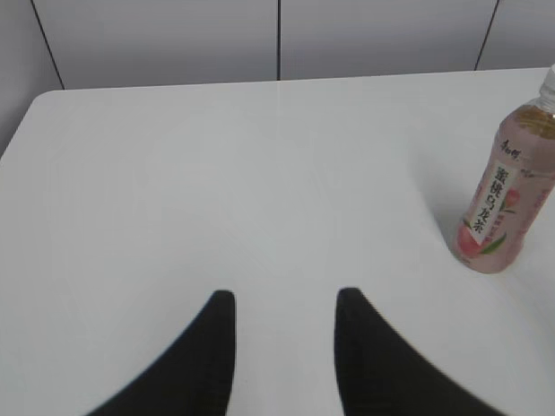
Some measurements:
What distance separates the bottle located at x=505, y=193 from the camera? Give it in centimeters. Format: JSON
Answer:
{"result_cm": 36.6}
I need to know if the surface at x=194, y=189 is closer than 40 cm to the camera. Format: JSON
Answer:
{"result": false}
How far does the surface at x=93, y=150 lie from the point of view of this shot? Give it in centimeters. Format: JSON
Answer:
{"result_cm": 54.4}
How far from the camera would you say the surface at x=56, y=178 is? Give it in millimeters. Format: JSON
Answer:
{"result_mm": 505}
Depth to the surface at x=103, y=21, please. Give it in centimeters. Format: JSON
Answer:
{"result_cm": 66.0}
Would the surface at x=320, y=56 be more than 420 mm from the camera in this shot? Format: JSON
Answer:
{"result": true}
